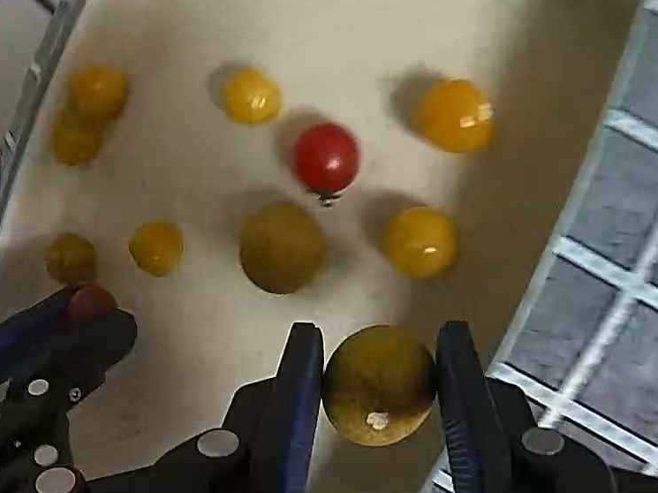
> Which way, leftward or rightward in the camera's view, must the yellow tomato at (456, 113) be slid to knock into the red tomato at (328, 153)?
leftward
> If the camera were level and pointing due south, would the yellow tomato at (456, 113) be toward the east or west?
west
